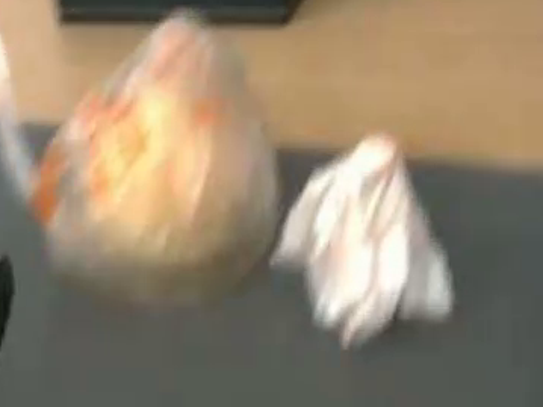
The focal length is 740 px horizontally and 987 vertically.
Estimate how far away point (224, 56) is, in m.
0.330
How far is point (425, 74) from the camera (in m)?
0.463
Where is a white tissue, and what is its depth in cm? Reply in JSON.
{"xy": [359, 235], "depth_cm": 28.8}
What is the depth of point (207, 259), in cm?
30.7
